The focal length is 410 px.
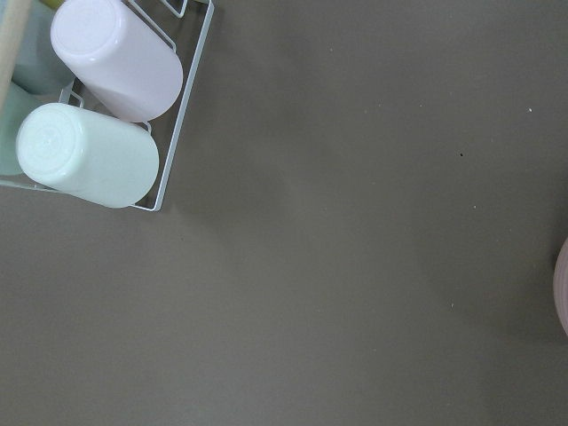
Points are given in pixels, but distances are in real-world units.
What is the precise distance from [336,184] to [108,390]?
12.87 inches

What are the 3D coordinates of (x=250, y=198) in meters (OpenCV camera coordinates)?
(-0.035, -0.018, 0.431)

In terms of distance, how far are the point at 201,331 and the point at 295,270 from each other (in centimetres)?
11.8

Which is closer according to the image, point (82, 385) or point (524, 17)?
point (524, 17)

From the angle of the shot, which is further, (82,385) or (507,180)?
(82,385)

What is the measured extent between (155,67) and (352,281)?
26.9 cm

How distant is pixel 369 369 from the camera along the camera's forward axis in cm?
42.1

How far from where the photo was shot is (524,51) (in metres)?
0.412

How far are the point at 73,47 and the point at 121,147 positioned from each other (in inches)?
2.90

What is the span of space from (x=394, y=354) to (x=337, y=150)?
8.50 inches

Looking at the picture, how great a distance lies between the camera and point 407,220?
41.9 centimetres

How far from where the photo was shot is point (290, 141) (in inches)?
16.88

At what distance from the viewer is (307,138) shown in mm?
428

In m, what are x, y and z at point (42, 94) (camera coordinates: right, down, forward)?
(-0.209, -0.104, 0.355)

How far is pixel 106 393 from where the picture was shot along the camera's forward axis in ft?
1.444

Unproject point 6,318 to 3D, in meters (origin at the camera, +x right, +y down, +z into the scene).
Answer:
(-0.304, 0.112, 0.449)

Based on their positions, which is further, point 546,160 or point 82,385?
point 82,385

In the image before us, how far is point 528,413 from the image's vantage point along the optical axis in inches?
16.10

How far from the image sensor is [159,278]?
43.7cm

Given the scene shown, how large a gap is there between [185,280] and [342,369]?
0.613 ft

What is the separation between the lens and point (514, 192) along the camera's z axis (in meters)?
0.412
